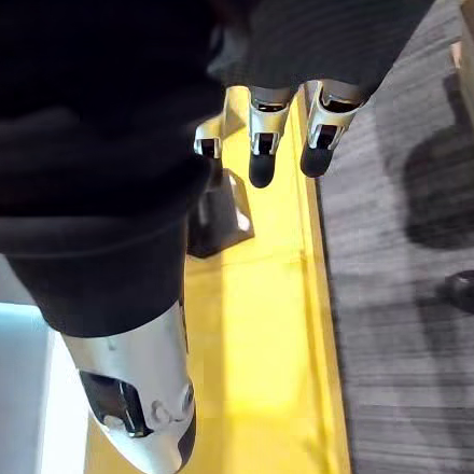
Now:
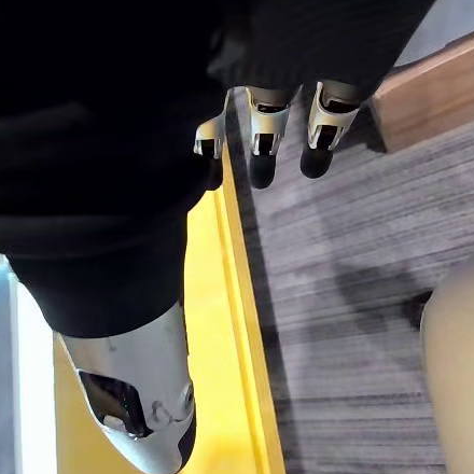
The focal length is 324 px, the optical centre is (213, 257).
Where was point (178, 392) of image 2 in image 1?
on the gripper
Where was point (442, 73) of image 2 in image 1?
out of view
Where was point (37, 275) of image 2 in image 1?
on the gripper
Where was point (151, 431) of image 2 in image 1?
on the gripper
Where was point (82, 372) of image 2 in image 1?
on the gripper
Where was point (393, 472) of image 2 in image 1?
out of view
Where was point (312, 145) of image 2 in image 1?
on the gripper
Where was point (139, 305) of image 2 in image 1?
on the gripper
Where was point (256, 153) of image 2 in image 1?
on the gripper
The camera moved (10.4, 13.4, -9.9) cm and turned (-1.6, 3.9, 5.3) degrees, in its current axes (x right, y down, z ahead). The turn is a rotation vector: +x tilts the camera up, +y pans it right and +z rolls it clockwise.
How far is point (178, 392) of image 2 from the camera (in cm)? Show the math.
Match in image 1: it moves with the camera, so can't triangulate
Depth ≈ 9.1 cm
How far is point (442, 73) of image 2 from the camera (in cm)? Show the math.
Match in image 1: out of view, so can't triangulate
Depth ≈ 41.1 cm
